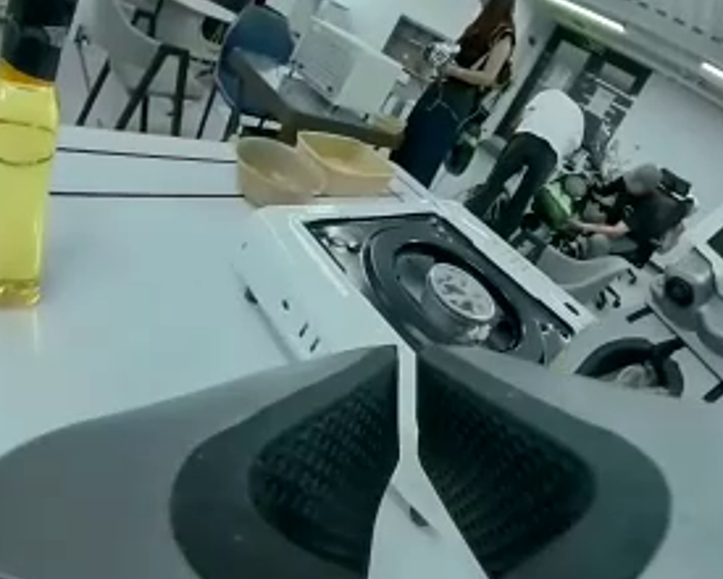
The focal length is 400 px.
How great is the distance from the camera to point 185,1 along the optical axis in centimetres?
182.8

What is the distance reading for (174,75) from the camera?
1.38 metres

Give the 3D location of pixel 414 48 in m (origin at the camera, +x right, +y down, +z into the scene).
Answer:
(0.659, -3.108, 4.481)

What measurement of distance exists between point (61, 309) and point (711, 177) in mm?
6279

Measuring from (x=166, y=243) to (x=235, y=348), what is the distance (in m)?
0.12

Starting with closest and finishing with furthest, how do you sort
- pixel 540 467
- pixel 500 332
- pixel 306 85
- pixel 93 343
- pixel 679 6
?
pixel 540 467 < pixel 93 343 < pixel 500 332 < pixel 306 85 < pixel 679 6

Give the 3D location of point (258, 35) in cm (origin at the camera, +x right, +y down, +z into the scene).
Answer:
(-56.1, -125.0, 171.6)

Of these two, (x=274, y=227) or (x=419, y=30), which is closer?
(x=274, y=227)

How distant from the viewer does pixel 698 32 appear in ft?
10.11

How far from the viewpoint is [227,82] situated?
171.1cm

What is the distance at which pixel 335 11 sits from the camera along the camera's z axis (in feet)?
15.81

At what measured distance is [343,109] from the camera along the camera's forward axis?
58.60 inches

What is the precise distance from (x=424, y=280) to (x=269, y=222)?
151 mm

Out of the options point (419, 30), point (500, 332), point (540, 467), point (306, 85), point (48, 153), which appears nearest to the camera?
point (540, 467)

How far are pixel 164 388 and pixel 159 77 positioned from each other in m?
1.54

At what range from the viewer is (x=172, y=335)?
295 mm

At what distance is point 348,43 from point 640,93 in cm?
494.6

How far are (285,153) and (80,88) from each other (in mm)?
2337

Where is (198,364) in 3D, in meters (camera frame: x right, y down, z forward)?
(-0.116, 0.057, 0.291)

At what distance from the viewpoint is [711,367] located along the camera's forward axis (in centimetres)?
15.4

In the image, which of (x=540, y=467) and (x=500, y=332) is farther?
(x=500, y=332)

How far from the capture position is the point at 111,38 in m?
1.16

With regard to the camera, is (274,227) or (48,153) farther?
(274,227)
